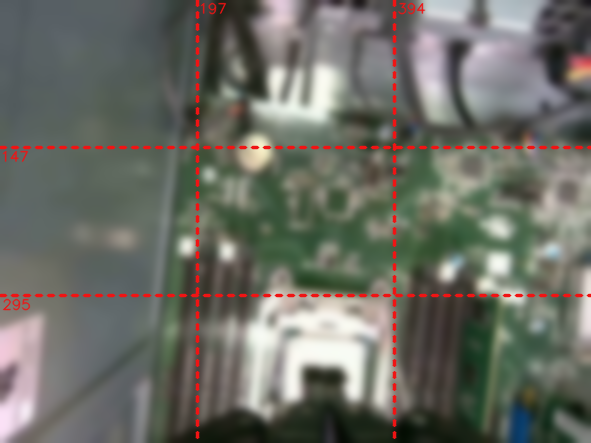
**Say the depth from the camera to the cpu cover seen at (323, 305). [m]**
0.198 m

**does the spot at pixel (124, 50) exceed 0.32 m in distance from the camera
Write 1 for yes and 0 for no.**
0

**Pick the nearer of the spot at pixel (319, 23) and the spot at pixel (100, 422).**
the spot at pixel (100, 422)

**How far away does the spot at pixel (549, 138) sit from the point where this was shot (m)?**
0.209 m

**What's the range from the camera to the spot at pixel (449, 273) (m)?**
0.188 m

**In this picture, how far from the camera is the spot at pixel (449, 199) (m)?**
0.207 m

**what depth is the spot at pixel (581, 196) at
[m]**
0.209 m

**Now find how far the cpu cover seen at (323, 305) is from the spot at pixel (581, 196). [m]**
0.162 m

